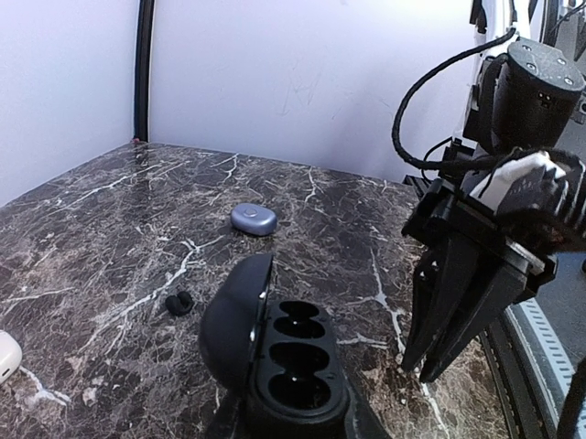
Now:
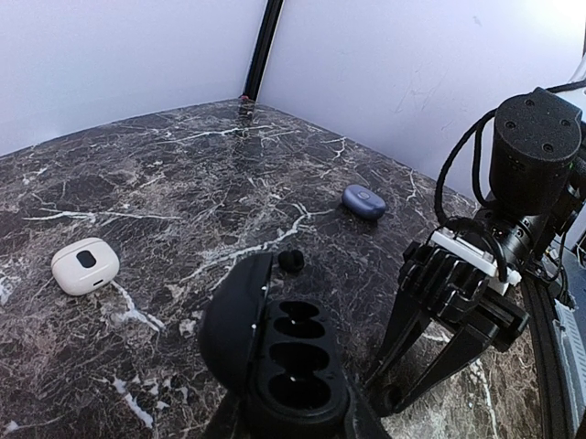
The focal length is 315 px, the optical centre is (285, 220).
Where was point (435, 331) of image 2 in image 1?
[348, 334]
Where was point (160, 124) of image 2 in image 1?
[51, 193]
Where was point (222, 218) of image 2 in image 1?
[112, 276]
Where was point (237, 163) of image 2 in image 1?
[125, 214]
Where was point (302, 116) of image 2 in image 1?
[193, 144]
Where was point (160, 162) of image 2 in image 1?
[52, 234]
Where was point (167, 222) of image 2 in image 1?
[61, 296]
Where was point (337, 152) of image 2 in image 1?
[228, 172]
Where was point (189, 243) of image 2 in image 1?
[83, 311]
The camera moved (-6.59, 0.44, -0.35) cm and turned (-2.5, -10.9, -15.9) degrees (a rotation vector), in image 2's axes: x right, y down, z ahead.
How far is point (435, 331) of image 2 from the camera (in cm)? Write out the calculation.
In image 1: (348, 334)
Lens distortion: too large to triangulate
Estimated depth: about 26.8 cm
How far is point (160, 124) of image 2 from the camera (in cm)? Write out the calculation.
In image 1: (51, 193)
Lens distortion: too large to triangulate
Estimated depth: about 50.2 cm
